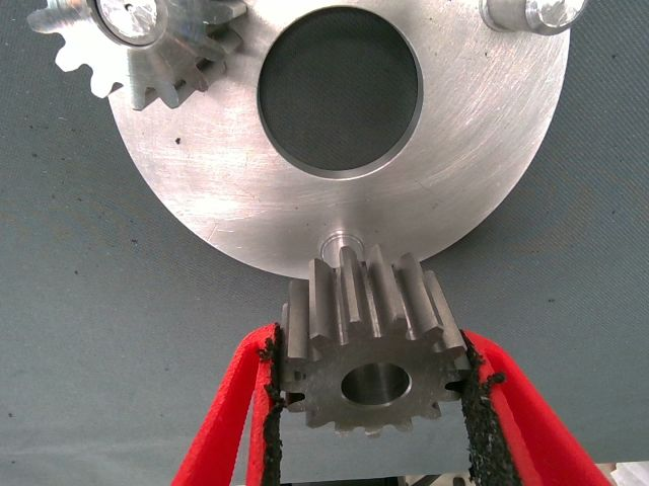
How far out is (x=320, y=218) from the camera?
138 millimetres

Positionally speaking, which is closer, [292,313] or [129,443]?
[292,313]

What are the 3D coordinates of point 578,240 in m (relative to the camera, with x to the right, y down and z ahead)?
(0.101, -0.003, 0.160)

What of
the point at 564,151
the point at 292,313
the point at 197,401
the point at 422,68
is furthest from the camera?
the point at 197,401

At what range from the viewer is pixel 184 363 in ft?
0.605

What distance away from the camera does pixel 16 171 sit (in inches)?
5.09

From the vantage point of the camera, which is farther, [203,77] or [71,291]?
[71,291]

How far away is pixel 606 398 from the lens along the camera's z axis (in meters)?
0.223

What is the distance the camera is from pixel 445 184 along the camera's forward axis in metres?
0.134

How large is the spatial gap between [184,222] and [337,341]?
83 mm

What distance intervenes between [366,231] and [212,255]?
0.196ft

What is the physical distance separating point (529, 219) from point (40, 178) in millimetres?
177

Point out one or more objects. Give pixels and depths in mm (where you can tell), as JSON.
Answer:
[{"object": "bare pin", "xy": [341, 246]}, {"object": "plate", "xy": [477, 182], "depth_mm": 135}]

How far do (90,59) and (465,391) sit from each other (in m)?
0.108

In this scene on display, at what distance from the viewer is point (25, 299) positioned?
0.158 m

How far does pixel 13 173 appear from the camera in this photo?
129mm

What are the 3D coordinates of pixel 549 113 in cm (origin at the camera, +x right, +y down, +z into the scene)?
(6.8, -4.2, 12.3)

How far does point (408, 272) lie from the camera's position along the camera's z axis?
89 mm
